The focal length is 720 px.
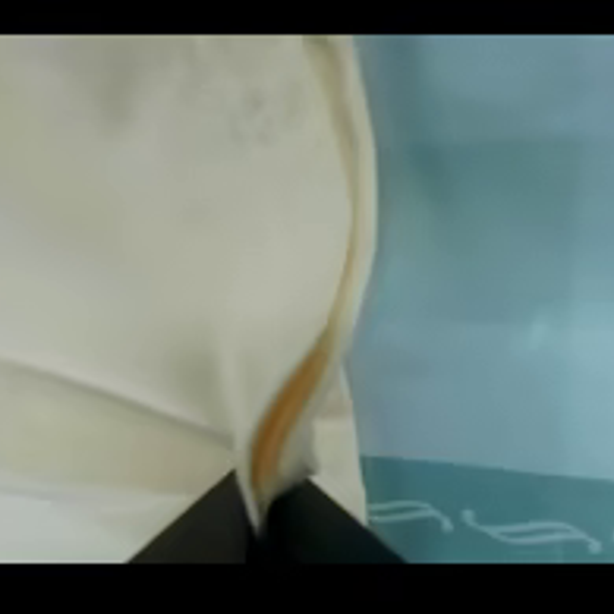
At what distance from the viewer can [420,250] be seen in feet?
0.578

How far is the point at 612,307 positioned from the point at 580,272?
11 millimetres

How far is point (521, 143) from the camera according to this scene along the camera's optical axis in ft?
0.515

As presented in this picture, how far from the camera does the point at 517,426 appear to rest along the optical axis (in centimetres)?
19.4

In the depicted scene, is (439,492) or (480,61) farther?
(439,492)

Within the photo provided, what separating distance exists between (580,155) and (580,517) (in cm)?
10.4

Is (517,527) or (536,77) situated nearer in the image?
(536,77)

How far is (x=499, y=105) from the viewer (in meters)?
0.154

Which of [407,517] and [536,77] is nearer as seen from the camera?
[536,77]

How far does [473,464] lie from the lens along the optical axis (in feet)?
0.674

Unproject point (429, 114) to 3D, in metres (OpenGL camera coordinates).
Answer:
(0.026, 0.041, -0.159)

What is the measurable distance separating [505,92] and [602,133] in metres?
0.021

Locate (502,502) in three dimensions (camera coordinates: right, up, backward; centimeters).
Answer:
(5.6, -5.6, -20.9)

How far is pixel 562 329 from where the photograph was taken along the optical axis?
176 millimetres

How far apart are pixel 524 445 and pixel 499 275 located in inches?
2.05

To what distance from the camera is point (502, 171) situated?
0.161m

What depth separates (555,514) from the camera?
0.676 ft

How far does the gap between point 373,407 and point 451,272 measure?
0.049 meters

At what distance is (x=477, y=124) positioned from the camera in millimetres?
157

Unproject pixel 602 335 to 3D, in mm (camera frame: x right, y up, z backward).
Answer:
(69, -7, -174)
